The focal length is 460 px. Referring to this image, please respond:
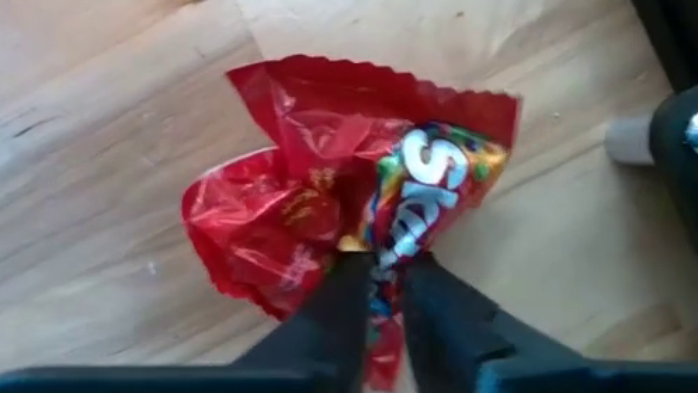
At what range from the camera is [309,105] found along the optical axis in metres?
0.095

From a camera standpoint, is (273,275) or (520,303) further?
(520,303)

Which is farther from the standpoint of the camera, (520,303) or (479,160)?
(520,303)

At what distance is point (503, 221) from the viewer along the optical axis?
4.43 inches

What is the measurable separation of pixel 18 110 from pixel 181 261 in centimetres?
5.1

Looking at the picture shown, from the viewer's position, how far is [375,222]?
0.094 meters

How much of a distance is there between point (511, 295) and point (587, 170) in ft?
0.119

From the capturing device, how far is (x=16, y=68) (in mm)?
103

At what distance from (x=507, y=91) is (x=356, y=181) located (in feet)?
0.152

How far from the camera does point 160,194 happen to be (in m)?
0.107

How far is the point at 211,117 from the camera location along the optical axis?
10.6cm

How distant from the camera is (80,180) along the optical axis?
0.105 metres

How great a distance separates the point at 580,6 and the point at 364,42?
0.177ft

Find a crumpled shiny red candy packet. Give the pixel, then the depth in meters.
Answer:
(350, 207), 0.096 meters

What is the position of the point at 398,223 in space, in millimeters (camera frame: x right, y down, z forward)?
(10, 6, 95)

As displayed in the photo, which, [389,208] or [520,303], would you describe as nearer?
[389,208]

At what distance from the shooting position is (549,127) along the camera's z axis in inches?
4.40

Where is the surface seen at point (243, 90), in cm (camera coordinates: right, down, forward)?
(-2.3, -2.3, 9.7)
